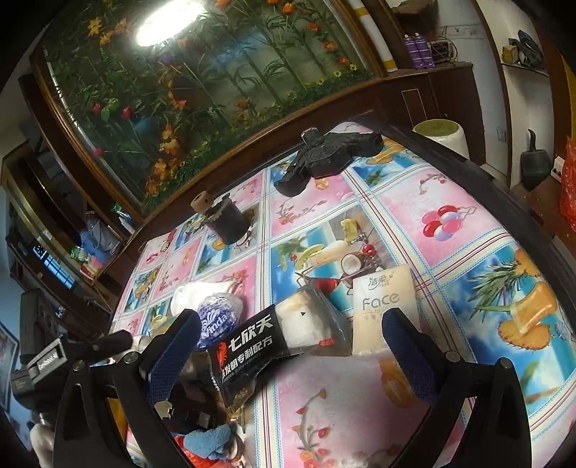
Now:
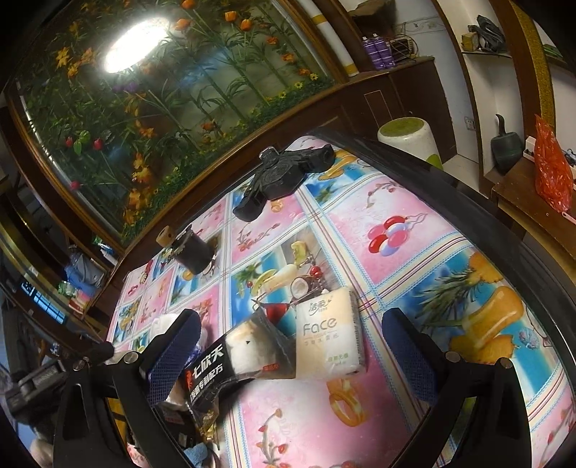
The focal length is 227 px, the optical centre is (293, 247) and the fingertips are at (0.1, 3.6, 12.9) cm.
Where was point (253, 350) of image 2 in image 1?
[309, 323]
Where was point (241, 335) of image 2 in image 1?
[295, 306]
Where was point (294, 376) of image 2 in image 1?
[349, 353]
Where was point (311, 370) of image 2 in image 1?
[368, 347]
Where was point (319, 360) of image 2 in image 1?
[379, 337]
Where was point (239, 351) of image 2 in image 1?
[293, 323]
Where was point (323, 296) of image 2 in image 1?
[383, 272]
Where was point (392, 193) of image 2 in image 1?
[443, 184]
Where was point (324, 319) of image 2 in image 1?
[386, 294]
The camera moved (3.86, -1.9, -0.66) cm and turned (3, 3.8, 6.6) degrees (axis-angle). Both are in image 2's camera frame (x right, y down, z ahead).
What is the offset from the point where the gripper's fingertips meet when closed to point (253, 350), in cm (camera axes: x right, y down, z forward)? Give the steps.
Match in image 1: (309, 323)
Lens distortion: too large to triangulate
Depth by eye ≈ 15.8 cm
Right of the camera ≈ -3.0 cm
Down from the camera ≈ 7.8 cm
From the fingertips = (right, down, depth) − fingertips = (-3.0, 7.8, 15.8) − (0.1, 3.6, 12.9) = (-3.1, 4.2, 2.9) cm
Would the fingertips close on that exact spot? no
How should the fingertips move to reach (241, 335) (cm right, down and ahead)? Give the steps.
Match in image 1: (295, 306)
Lens distortion: too large to triangulate
Depth by eye ≈ 16.9 cm
Right of the camera ≈ -4.2 cm
Down from the camera ≈ 7.0 cm
From the fingertips = (right, down, depth) − fingertips = (-4.2, 7.0, 16.9) − (0.1, 3.6, 12.9) = (-4.3, 3.4, 4.0) cm
Would the fingertips close on that exact spot? no
